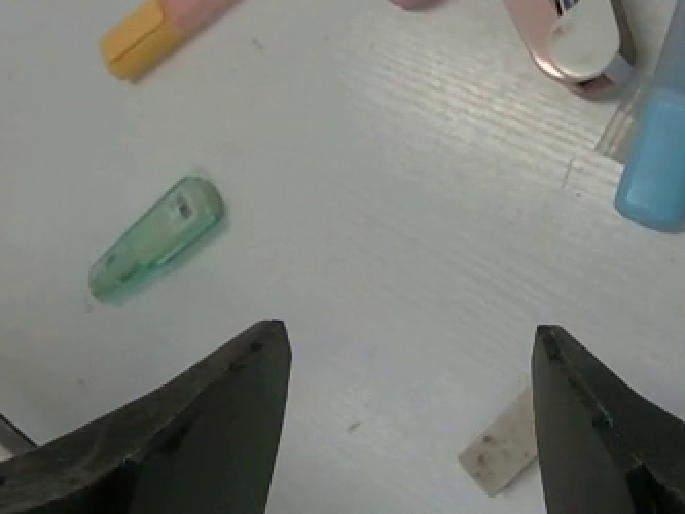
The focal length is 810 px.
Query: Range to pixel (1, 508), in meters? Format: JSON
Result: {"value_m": 0.068}
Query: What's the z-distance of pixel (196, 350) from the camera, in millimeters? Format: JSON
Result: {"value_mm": 389}
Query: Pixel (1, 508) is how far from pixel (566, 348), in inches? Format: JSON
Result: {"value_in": 3.3}
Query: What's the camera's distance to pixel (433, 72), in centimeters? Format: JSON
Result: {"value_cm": 32.6}
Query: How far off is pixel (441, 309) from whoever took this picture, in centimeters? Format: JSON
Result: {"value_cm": 32.4}
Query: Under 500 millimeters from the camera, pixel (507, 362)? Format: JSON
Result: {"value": true}
